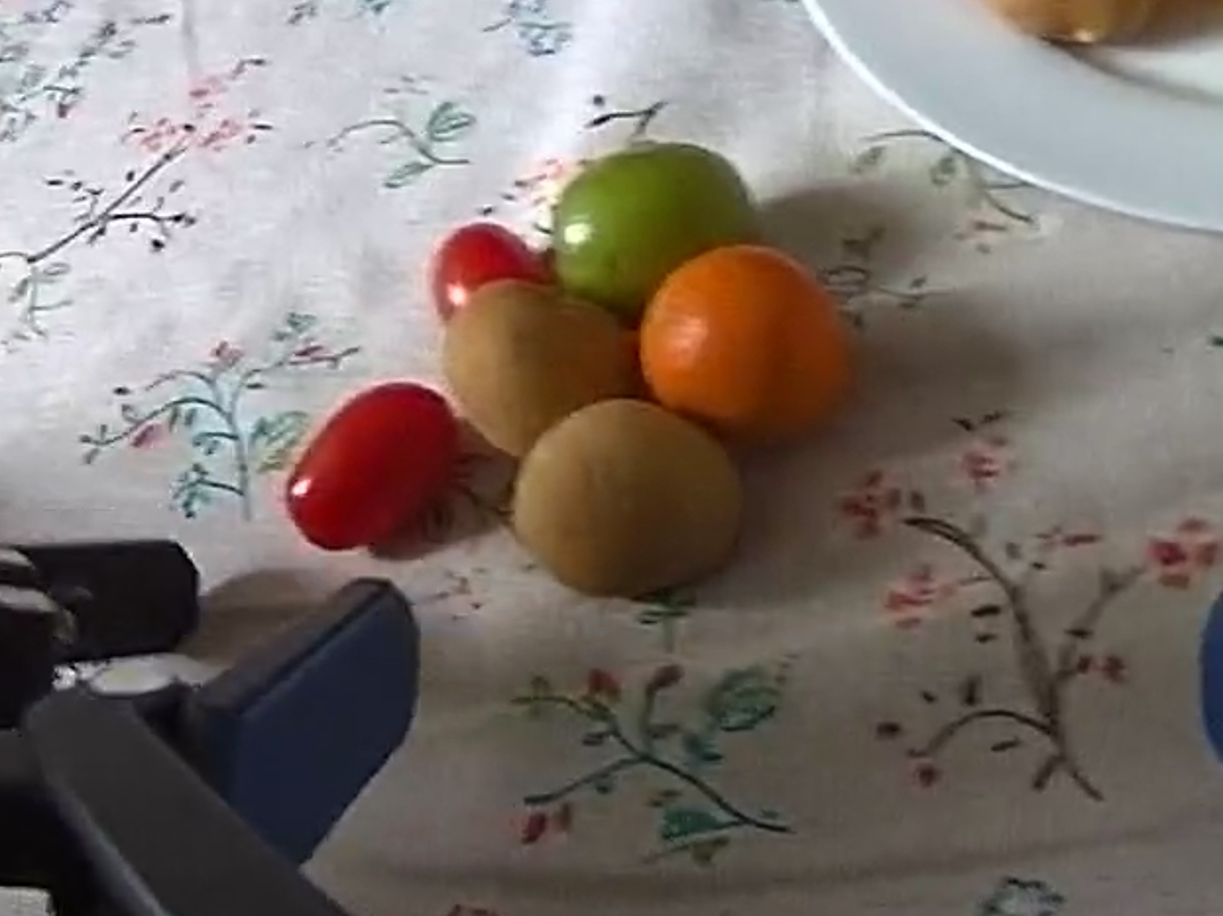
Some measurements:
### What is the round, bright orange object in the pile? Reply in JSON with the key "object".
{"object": "mandarin"}

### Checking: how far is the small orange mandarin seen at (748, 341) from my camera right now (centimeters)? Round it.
20cm

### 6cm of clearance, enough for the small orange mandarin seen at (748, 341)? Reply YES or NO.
YES

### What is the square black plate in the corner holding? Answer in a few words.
The plate is round and white.

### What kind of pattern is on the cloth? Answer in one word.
Floral

